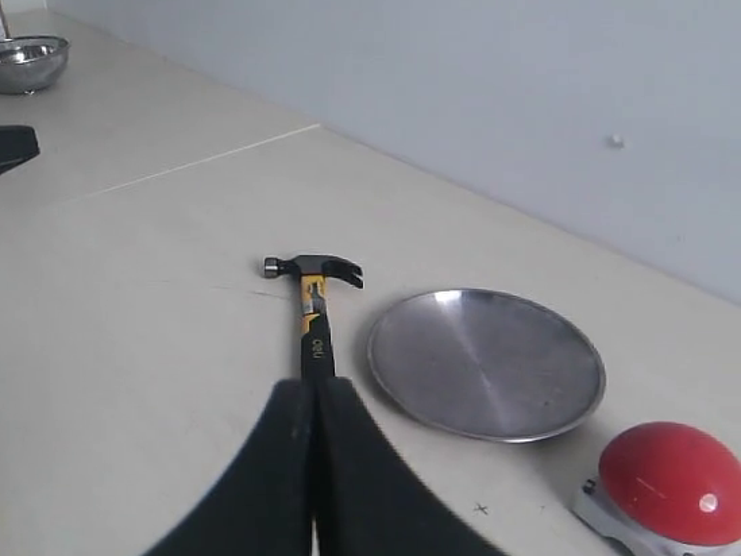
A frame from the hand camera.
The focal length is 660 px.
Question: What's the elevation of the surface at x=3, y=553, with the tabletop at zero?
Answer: approximately 0.0 centimeters

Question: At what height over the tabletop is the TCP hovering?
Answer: approximately 32.3 centimeters

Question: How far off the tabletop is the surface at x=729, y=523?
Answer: approximately 5.3 centimeters

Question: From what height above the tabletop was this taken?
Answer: approximately 41.4 centimeters

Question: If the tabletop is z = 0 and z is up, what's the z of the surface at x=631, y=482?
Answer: approximately 5.3 centimeters

